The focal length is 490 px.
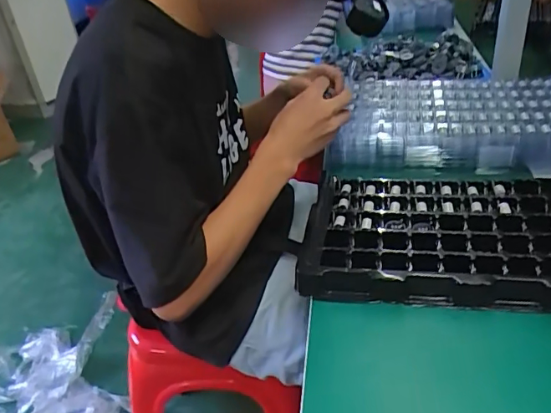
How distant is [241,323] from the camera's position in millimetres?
689

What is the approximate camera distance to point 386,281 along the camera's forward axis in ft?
1.614

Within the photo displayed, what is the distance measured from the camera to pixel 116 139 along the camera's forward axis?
60.9 centimetres

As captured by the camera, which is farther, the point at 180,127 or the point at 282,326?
the point at 282,326

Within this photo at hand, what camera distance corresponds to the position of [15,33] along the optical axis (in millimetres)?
2345

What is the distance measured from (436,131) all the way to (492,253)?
241mm

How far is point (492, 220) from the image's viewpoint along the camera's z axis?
55.6cm

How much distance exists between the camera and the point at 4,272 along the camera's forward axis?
1.624m

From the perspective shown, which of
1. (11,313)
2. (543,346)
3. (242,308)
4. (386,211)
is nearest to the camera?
(543,346)

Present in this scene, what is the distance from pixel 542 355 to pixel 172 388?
2.010 feet

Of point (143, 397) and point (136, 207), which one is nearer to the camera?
point (136, 207)

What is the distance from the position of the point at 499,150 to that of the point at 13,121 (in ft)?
8.202

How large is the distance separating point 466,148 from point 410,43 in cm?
39.4

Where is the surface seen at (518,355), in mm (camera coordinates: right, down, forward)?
(215, 132, 423)

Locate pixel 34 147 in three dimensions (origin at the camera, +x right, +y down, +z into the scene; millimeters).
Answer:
(-1066, -262, 2250)

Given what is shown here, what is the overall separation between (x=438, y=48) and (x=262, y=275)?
553mm

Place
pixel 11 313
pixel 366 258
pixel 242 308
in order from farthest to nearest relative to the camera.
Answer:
pixel 11 313
pixel 242 308
pixel 366 258

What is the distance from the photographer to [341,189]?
0.645m

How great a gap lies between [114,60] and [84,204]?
0.609 ft

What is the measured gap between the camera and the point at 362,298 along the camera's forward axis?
0.512m

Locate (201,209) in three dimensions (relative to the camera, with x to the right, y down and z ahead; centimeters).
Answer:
(-8.6, 0.3, 57.7)

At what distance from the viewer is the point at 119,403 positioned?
1.225 meters

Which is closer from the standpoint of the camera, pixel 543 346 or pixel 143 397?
pixel 543 346
